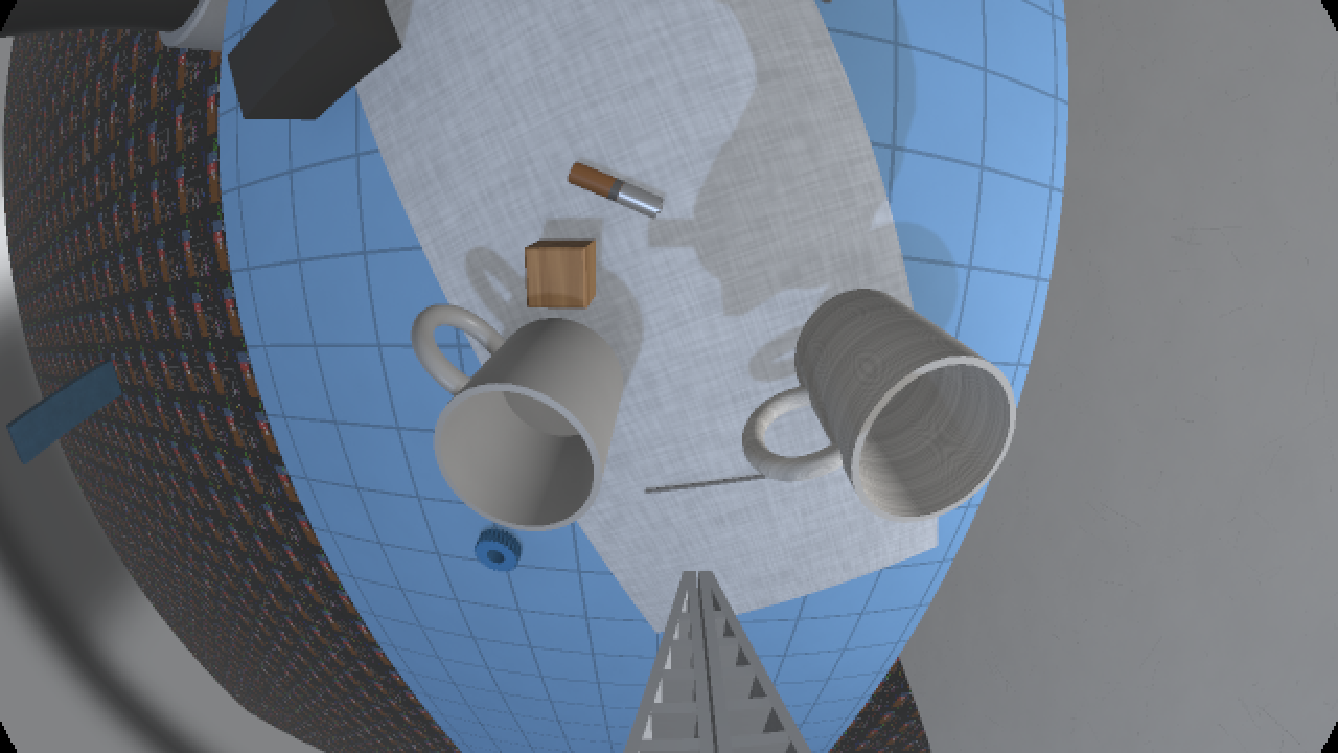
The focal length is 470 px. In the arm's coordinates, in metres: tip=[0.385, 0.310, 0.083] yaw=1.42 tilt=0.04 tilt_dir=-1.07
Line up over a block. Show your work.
Block: at (561, 272)
Where the gripper would land: (688, 392)
Offset right in the picture: about -0.056 m
Offset up in the picture: about 0.070 m
Picture right, in the arm's axes = (cos(yaw), sin(yaw)) = (cos(1.42), sin(1.42)) = (0.150, 0.989)
Picture up, in the arm's axes = (-sin(yaw), cos(yaw)) = (-0.989, 0.150)
Move = offset right * picture right + offset up * picture up = -0.056 * (0.150, 0.989) + 0.070 * (-0.989, 0.150) = (-0.078, -0.045) m
Target = tip + move = (0.385, 0.310) + (-0.078, -0.045) = (0.307, 0.265) m
Length of the move = sqrt((-0.078)^2 + (-0.045)^2) = 0.090 m
Lined up to begin with (within 0.02 m)? 0.090 >= 0.02, so no
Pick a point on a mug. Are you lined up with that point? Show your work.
Mug: at (517, 434)
Where the gripper would land: (688, 392)
Offset right in the picture: about -0.091 m
Offset up in the picture: about -0.017 m
Picture right, in the arm's axes = (cos(yaw), sin(yaw)) = (cos(1.42), sin(1.42)) = (0.150, 0.989)
Picture up, in the arm's axes = (-sin(yaw), cos(yaw)) = (-0.989, 0.150)
Move = offset right * picture right + offset up * picture up = -0.091 * (0.150, 0.989) + (-0.017) * (-0.989, 0.150) = (0.003, -0.093) m
Target = tip + move = (0.385, 0.310) + (0.003, -0.093) = (0.388, 0.217) m
Length of the move = sqrt(0.003^2 + (-0.093)^2) = 0.093 m
Lined up (within 0.02 m)? 0.093 >= 0.02, so no
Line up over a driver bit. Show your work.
Driver bit: at (705, 484)
Where the gripper would land: (688, 392)
Offset right in the picture: about 0.011 m
Offset up in the picture: about -0.058 m
Picture right, in the arm's axes = (cos(yaw), sin(yaw)) = (cos(1.42), sin(1.42)) = (0.150, 0.989)
Picture up, in the arm's axes = (-sin(yaw), cos(yaw)) = (-0.989, 0.150)
Move = offset right * picture right + offset up * picture up = 0.011 * (0.150, 0.989) + (-0.058) * (-0.989, 0.150) = (0.059, 0.002) m
Target = tip + move = (0.385, 0.310) + (0.059, 0.002) = (0.444, 0.312) m
Length of the move = sqrt(0.059^2 + 0.002^2) = 0.059 m
Lined up to begin with (within 0.02 m)? 0.059 >= 0.02, so no
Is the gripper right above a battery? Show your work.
Battery: at (615, 189)
Where the gripper would land: (688, 392)
Offset right in the picture: about -0.034 m
Offset up in the picture: about 0.105 m
Picture right, in the arm's axes = (cos(yaw), sin(yaw)) = (cos(1.42), sin(1.42)) = (0.150, 0.989)
Picture up, in the arm's axes = (-sin(yaw), cos(yaw)) = (-0.989, 0.150)
Move = offset right * picture right + offset up * picture up = -0.034 * (0.150, 0.989) + 0.105 * (-0.989, 0.150) = (-0.109, -0.018) m
Target = tip + move = (0.385, 0.310) + (-0.109, -0.018) = (0.276, 0.292) m
Length of the move = sqrt((-0.109)^2 + (-0.018)^2) = 0.110 m
Lined up (within 0.02 m)? 0.110 >= 0.02, so no
